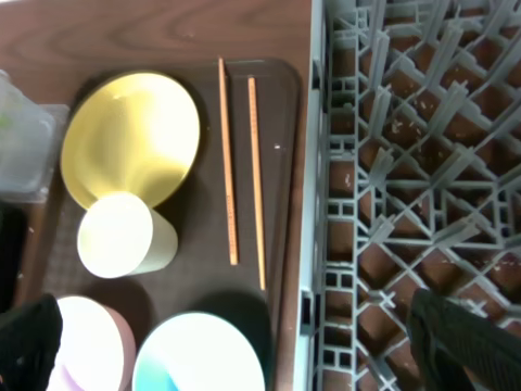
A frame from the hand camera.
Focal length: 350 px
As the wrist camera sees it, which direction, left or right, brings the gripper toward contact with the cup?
Left
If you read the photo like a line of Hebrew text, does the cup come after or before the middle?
After
